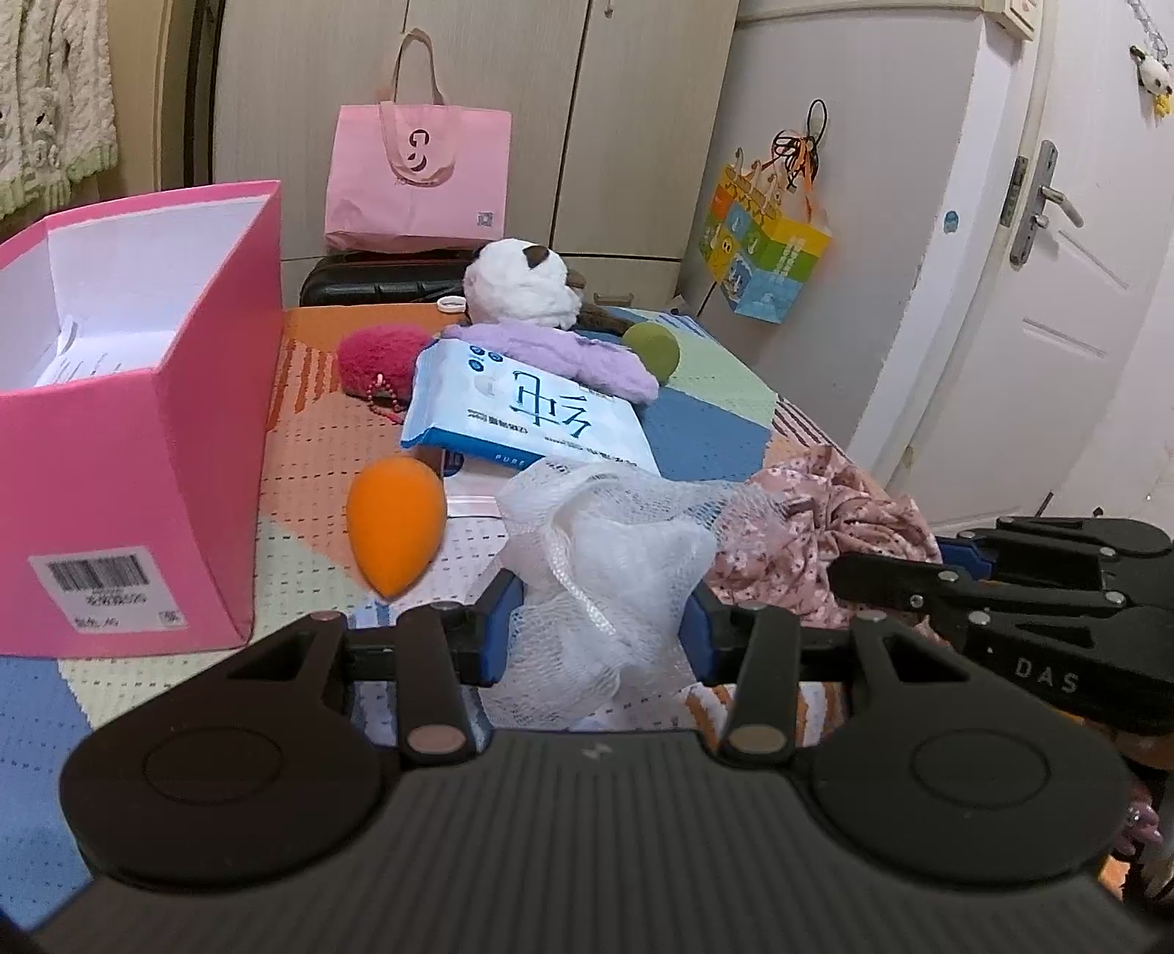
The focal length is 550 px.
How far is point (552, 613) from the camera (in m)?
0.131
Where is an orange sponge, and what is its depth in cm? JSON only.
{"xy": [397, 508], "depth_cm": 19.2}
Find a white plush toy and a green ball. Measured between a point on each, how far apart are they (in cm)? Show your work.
White plush toy: pixel (515, 279), depth ≈ 34.7 cm
Green ball: pixel (650, 339), depth ≈ 35.6 cm
Gap across the image ≈ 9.7 cm
Depth gap = 35.6 - 34.7 = 0.9 cm
Total distance = √(gap across the image² + depth gap²) = √(9.7² + 0.9²) = 9.7 cm
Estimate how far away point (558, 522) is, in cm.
13.8
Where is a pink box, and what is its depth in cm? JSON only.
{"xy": [140, 312], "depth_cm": 29.4}
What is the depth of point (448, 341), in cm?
25.8
